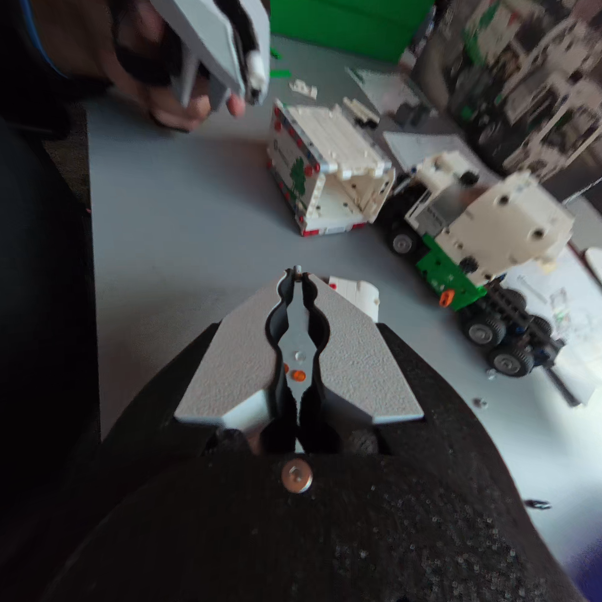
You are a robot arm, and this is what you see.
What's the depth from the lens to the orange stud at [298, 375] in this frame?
179 millimeters.
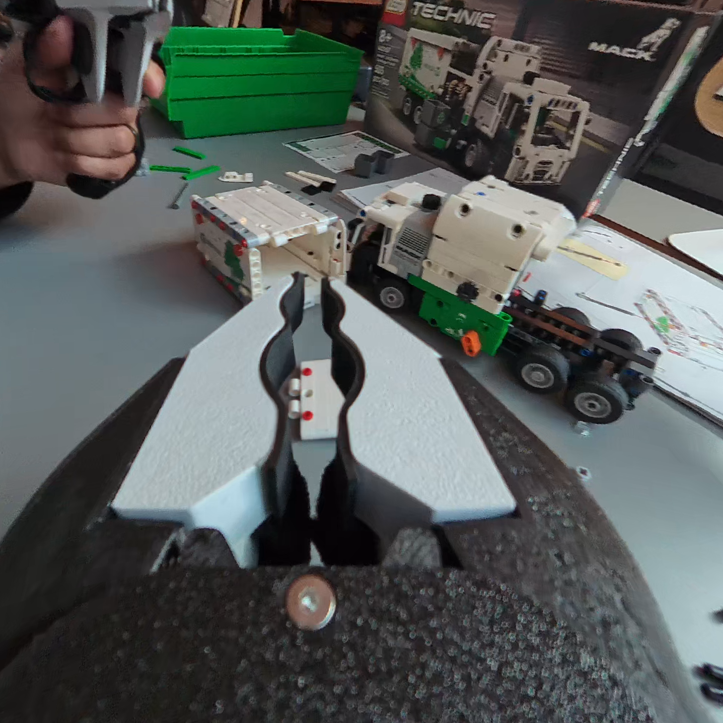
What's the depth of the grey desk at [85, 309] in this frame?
264 millimeters.
